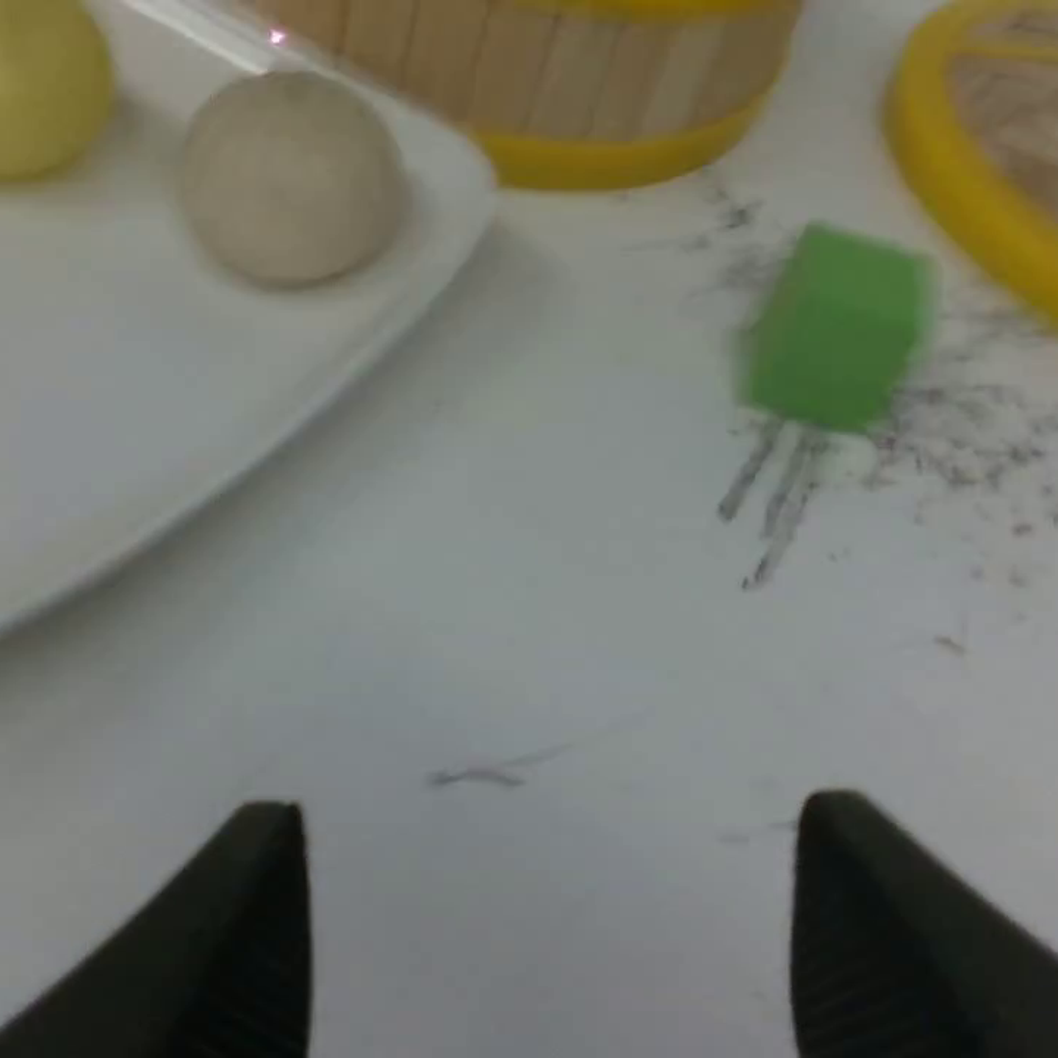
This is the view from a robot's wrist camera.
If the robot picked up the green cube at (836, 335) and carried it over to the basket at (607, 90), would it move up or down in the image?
up
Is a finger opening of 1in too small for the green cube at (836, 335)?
Yes
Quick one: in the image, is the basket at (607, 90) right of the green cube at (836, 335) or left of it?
left
